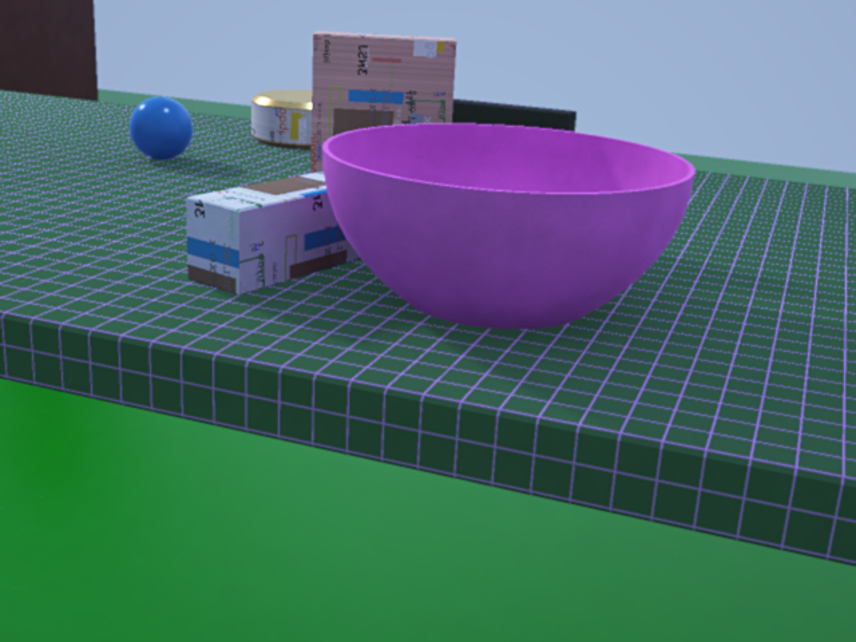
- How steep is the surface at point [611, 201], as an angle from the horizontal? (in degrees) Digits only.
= 87
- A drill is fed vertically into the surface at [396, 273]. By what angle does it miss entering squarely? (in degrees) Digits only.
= 53
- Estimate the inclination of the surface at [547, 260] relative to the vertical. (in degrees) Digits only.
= 21
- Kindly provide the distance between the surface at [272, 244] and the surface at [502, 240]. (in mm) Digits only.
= 127
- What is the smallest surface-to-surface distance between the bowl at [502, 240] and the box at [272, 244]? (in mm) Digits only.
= 8
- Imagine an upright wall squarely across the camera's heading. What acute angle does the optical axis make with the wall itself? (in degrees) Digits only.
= 71
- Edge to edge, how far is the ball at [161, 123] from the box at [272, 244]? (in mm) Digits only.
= 211
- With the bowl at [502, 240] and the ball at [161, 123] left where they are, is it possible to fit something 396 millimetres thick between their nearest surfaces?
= No
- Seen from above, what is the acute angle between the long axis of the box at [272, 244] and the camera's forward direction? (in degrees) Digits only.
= 35
